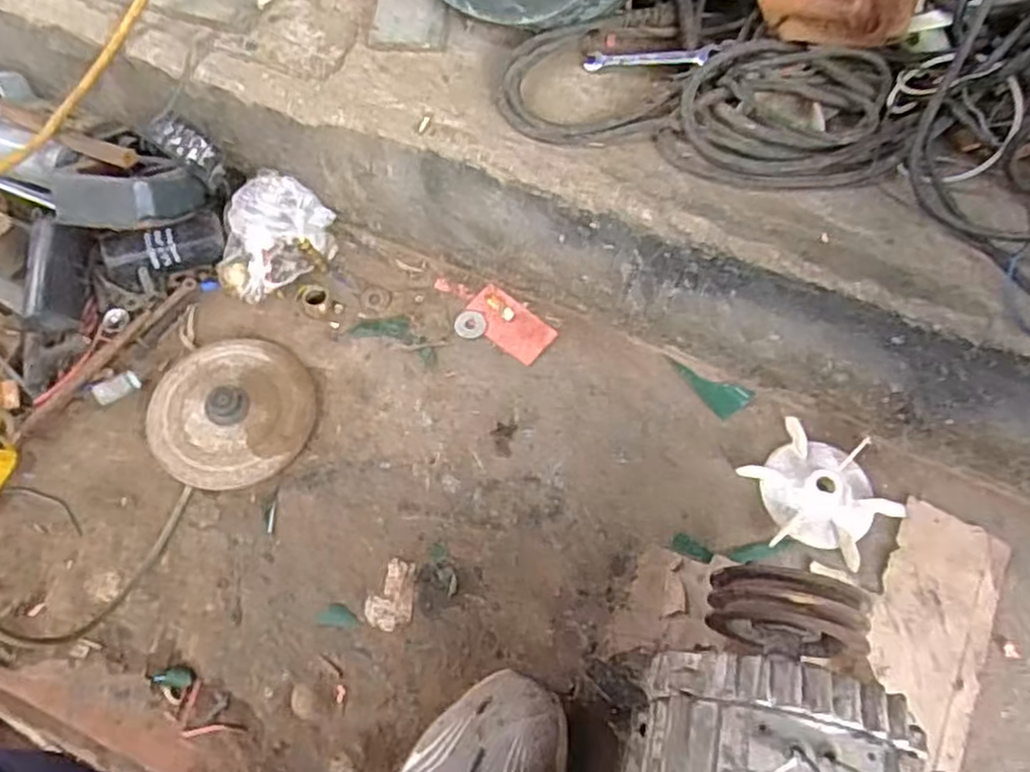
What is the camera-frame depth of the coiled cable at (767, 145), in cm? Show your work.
Opposite edges: (676, 105), (915, 127)
Physical size across the line of sight ≈ 19.3 cm
Size in pixels = √((915 − 676)² + (127 − 105)²) = 240 px
Focal length ≈ 730 px
Distance = focal length × physical size / size in pixels = 730 × 19.3 / 240 = 58.7 cm
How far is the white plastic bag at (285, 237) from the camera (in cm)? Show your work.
Opposite edges: (260, 170), (260, 302)
Physical size across the line of sight ≈ 12.9 cm
Size in pixels = 302 − 170 = 132 px
Distance = focal length × physical size / size in pixels = 730 × 12.9 / 132 = 71.3 cm
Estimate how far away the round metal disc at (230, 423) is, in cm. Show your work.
Opposite edges: (145, 414), (318, 414)
Physical size across the line of sight ≈ 15.6 cm
Size in pixels = 318 − 145 = 173 px
Distance = focal length × physical size / size in pixels = 730 × 15.6 / 173 = 65.8 cm
